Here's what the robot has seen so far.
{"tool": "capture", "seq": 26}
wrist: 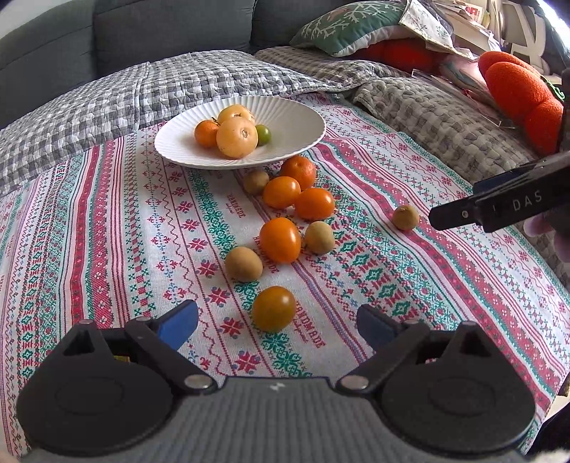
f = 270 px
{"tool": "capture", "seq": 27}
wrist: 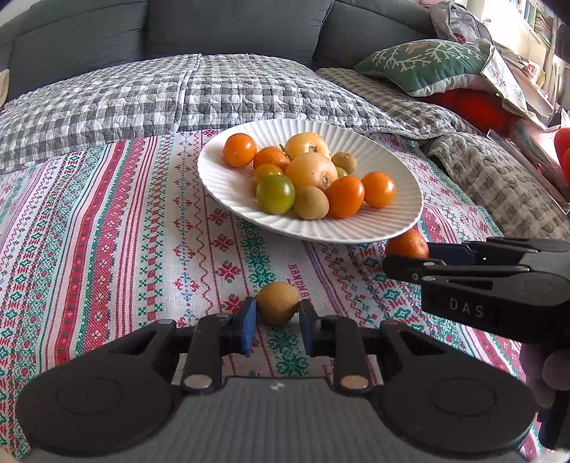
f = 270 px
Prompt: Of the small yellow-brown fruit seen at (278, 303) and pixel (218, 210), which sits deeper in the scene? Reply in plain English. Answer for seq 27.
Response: When the small yellow-brown fruit seen at (278, 303) and pixel (218, 210) are compared by camera distance, the farther is pixel (218, 210).

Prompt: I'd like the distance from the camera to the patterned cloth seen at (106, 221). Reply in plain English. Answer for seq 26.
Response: The distance between the camera and the patterned cloth seen at (106, 221) comes out to 0.240m.

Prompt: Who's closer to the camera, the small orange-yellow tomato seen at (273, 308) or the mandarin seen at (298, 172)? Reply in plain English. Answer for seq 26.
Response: Of the mandarin seen at (298, 172) and the small orange-yellow tomato seen at (273, 308), the one nearer the lens is the small orange-yellow tomato.

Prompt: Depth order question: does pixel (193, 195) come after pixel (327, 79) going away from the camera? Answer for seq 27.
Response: No

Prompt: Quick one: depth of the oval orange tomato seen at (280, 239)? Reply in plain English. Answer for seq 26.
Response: The distance from the camera to the oval orange tomato seen at (280, 239) is 0.204m.

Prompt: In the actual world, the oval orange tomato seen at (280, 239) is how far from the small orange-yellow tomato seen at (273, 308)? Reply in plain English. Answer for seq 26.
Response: In the real scene, the oval orange tomato seen at (280, 239) and the small orange-yellow tomato seen at (273, 308) are separated by 0.058m, point to point.

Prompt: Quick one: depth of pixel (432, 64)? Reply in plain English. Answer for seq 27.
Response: Relative to the camera, pixel (432, 64) sits at a depth of 0.405m.

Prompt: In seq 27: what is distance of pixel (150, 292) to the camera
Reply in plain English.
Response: From the lens, pixel (150, 292) is about 0.164m away.

